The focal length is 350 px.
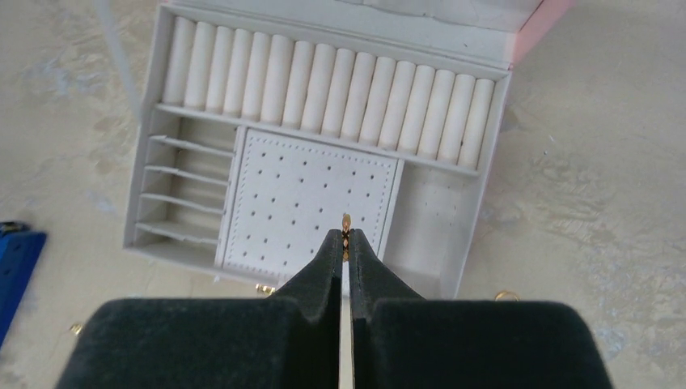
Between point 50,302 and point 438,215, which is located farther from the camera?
point 50,302

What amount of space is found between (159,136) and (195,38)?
70mm

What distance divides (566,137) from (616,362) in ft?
0.66

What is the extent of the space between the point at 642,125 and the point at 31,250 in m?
0.55

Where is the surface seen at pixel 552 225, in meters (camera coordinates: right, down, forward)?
(0.173, 0.021, 0.297)

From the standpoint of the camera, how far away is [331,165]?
0.23 m

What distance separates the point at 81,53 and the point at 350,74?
10.13 inches

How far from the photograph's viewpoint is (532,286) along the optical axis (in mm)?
302

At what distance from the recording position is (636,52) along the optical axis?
11.06 inches

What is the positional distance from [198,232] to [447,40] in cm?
20.7

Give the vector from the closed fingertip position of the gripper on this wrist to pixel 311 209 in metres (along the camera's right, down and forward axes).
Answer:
(-0.024, -0.009, 0.084)

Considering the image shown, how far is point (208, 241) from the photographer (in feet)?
0.78

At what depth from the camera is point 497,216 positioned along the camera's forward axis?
0.30 metres

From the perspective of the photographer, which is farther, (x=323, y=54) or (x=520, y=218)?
(x=520, y=218)

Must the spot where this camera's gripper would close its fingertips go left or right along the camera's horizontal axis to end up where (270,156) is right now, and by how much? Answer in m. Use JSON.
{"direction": "left", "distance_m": 0.051}

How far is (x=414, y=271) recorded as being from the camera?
0.866 ft

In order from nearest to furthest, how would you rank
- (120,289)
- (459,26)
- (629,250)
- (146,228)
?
(459,26) < (146,228) < (629,250) < (120,289)

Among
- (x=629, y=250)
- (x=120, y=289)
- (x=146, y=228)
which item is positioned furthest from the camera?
(x=120, y=289)

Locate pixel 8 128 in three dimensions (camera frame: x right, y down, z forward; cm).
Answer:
(-31.5, -6.6, 32.1)

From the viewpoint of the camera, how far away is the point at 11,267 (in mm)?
314

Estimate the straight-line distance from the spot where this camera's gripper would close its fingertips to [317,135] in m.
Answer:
0.10

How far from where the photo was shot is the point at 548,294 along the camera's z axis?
30.0 cm

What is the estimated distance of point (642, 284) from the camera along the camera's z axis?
29.6 cm

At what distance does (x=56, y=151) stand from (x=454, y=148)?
0.35 m

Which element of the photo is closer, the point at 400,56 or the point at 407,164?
the point at 400,56

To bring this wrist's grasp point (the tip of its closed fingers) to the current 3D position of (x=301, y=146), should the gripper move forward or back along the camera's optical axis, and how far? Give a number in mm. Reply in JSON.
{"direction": "forward", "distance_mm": 81}

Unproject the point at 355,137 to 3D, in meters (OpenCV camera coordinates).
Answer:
(0.004, -0.042, 0.232)
